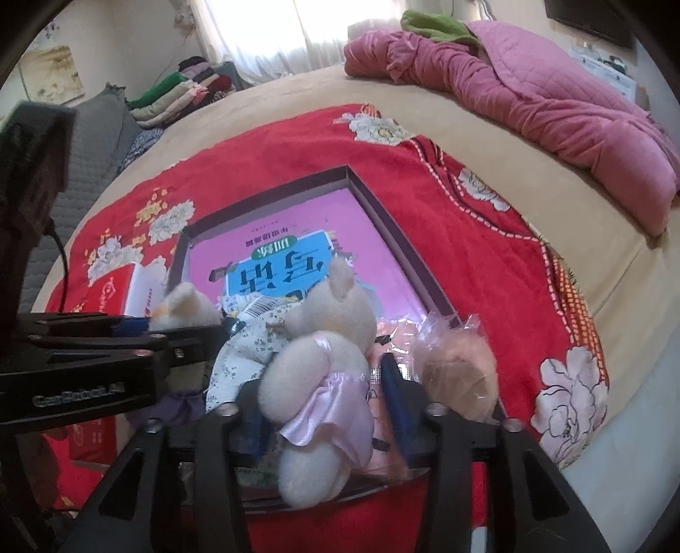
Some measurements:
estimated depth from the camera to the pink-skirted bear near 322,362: 9.3 centimeters
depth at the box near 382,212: 23.4 centimeters
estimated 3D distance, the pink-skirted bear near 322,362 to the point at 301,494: 5.1 centimeters
